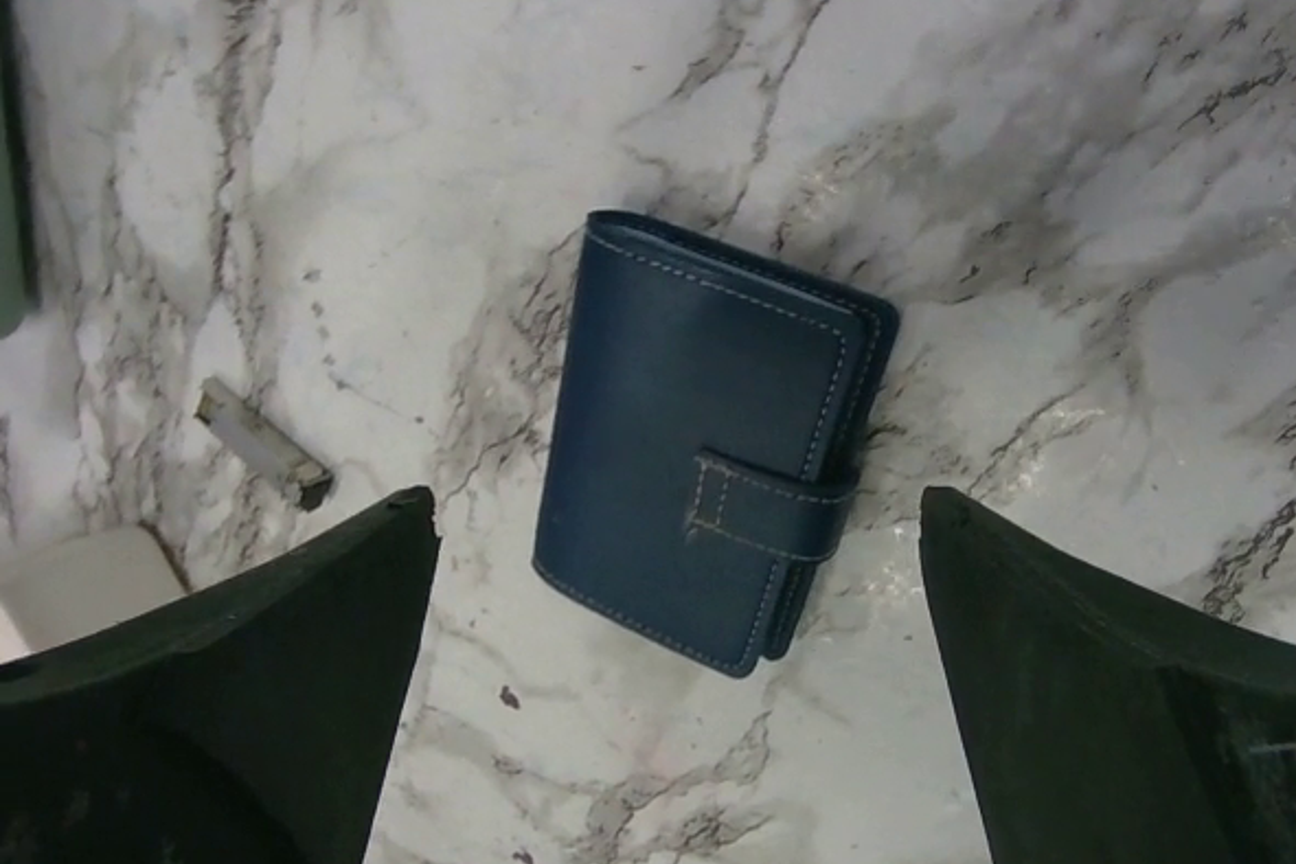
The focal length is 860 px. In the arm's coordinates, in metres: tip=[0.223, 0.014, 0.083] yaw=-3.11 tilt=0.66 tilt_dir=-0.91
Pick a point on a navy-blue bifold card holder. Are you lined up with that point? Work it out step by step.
Navy-blue bifold card holder: at (724, 369)
Where the gripper would land if lowered straight down: (776, 414)
Gap right in the image ≈ -0.012 m
Gap up in the image ≈ 0.009 m
Image right, in the arm's axes = (cos(yaw), sin(yaw)) = (cos(-3.11), sin(-3.11)) = (-1.000, -0.032)
Image up, in the arm's axes = (-sin(yaw), cos(yaw)) = (0.032, -1.000)
Move = gap right × image right + gap up × image up = -0.012 × (-1.000, -0.032) + 0.009 × (0.032, -1.000) = (0.012, -0.009) m
New position = tip + move = (0.223, 0.014) + (0.012, -0.009) = (0.235, 0.005) m
Length of the move = √(0.012² + (-0.009)²) = 0.015 m
Lined up (within 0.02 m)? 0.015 < 0.02, so yes
